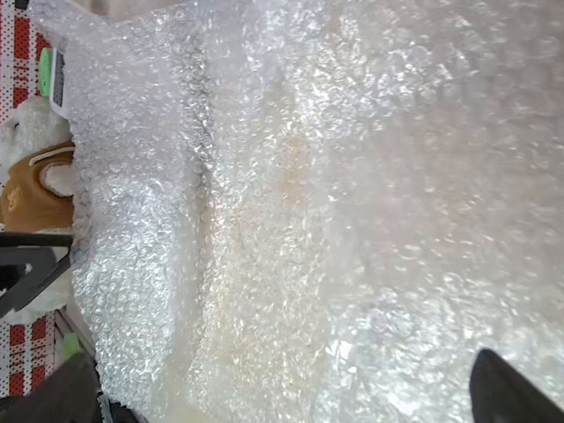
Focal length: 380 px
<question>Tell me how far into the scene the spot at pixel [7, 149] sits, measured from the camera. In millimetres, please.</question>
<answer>554</answer>
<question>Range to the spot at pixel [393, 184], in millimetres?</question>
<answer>187</answer>
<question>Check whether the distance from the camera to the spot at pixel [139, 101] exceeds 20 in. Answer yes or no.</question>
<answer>no</answer>
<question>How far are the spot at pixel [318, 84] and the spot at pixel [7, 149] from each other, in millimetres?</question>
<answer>550</answer>
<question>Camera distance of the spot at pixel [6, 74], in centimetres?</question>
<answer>63.8</answer>
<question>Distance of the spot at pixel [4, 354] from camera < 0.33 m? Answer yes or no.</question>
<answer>no</answer>
